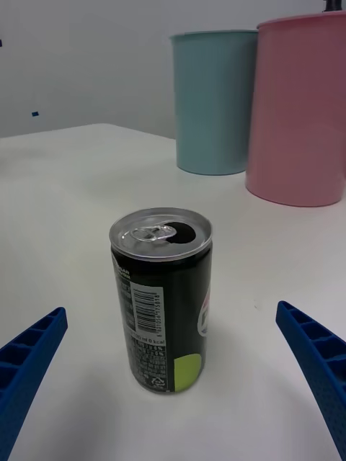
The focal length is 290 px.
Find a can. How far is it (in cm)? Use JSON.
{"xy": [162, 271], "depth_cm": 12.6}
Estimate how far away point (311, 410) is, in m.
0.164
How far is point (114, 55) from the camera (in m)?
1.472
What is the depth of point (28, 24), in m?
1.195
